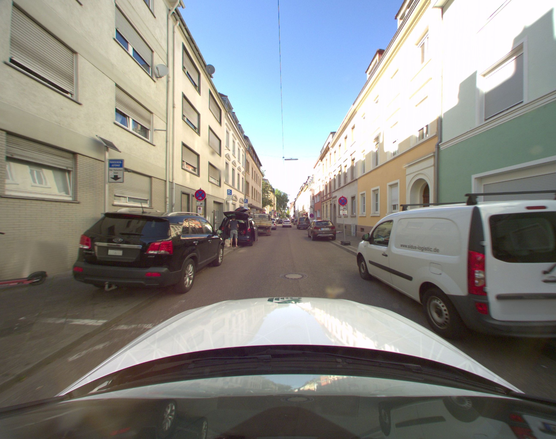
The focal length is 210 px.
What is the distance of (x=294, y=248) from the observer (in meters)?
10.8

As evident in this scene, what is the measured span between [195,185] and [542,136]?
47.7 feet

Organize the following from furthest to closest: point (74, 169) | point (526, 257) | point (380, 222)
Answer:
point (74, 169) → point (380, 222) → point (526, 257)

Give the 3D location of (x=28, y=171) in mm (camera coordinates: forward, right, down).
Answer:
(5091, -6193, -1139)

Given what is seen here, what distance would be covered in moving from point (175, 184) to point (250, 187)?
2327 cm

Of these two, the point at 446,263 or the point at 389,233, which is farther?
the point at 389,233

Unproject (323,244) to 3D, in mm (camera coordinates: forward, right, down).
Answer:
(12985, 2616, 1631)

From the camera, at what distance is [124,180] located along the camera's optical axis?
21.7 feet

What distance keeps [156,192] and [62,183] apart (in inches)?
128

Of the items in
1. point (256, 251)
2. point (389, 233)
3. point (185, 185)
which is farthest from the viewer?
point (185, 185)

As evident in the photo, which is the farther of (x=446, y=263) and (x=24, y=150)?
(x=24, y=150)

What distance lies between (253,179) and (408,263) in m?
35.8

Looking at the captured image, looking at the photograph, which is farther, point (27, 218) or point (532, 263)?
point (27, 218)

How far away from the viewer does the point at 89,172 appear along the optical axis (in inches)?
248

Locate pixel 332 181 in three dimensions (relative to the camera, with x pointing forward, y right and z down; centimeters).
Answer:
(2678, 654, -464)

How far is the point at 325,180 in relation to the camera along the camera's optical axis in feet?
105

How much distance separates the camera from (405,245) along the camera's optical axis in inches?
141

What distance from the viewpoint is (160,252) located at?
3756 millimetres

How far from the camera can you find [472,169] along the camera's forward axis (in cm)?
679

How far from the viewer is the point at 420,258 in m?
3.15

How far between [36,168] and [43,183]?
366mm

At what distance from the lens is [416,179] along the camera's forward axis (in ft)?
31.6

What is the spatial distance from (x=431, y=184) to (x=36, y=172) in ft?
42.3
